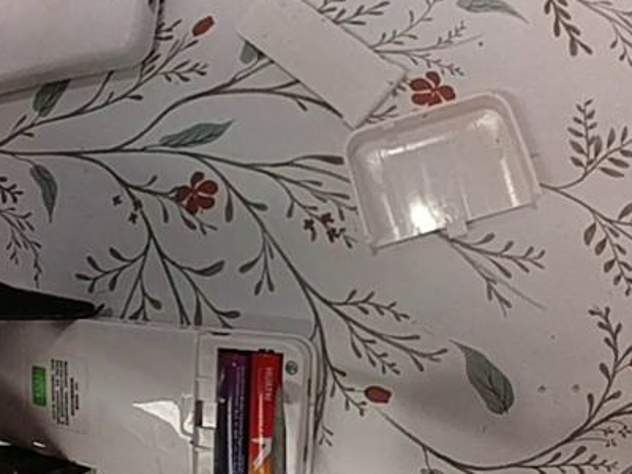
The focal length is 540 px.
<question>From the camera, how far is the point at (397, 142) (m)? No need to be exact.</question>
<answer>~0.17 m.</answer>
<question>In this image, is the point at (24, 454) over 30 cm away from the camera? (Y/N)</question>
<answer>N.</answer>
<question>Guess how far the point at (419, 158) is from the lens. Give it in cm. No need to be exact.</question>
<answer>~17 cm.</answer>
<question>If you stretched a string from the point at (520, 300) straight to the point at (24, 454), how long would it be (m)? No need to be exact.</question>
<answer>~0.18 m.</answer>
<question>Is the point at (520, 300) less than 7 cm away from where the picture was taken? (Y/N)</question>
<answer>N.</answer>
